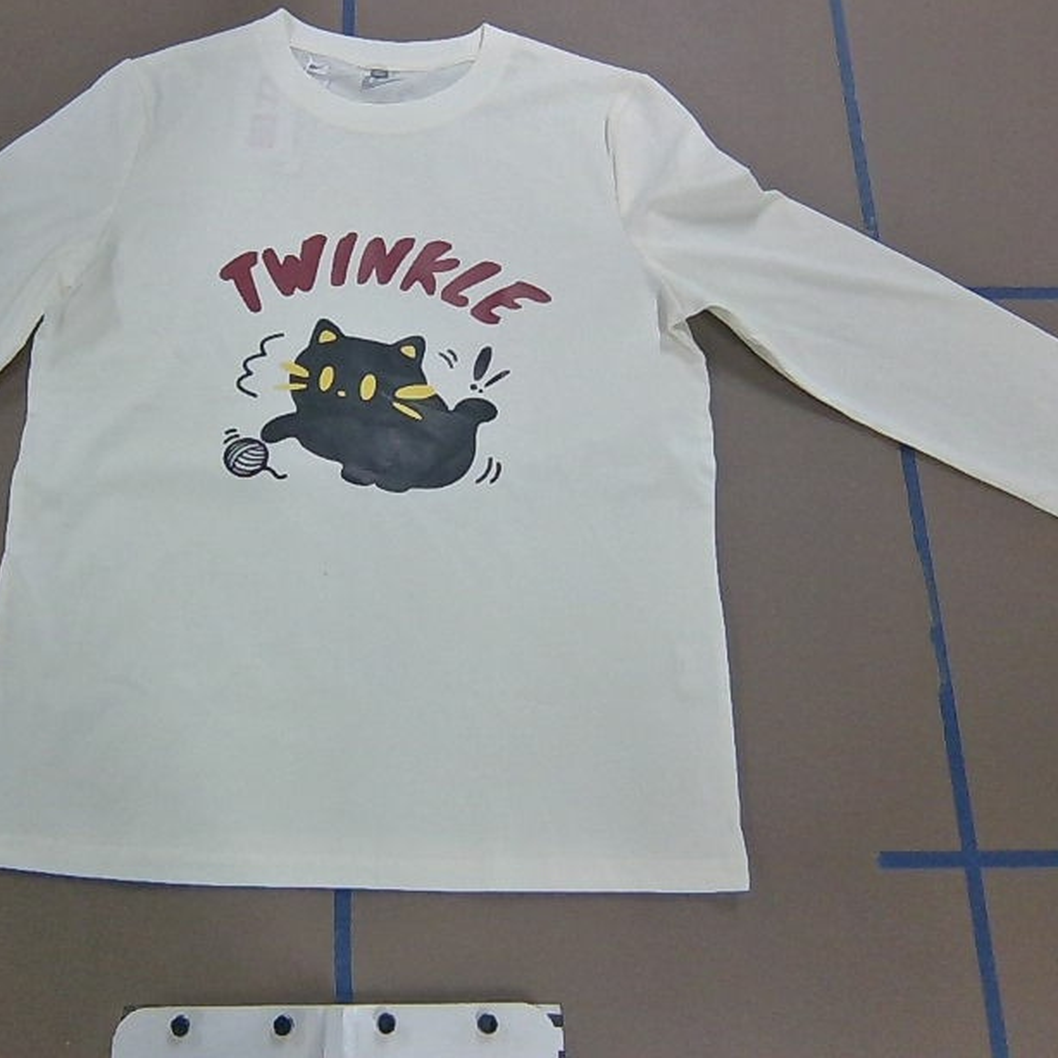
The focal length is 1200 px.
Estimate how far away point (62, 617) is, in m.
0.80
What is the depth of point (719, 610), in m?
0.81
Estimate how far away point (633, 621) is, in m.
0.81
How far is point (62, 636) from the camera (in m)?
0.80
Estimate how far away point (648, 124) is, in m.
0.94
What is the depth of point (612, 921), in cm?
74.4
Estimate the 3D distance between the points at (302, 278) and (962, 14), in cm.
59.1
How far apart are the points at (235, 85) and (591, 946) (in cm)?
67.9
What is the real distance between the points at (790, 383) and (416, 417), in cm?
27.1
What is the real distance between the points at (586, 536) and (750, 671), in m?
0.14
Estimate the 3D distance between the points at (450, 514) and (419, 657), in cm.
10.0
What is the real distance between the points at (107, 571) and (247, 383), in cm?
16.5
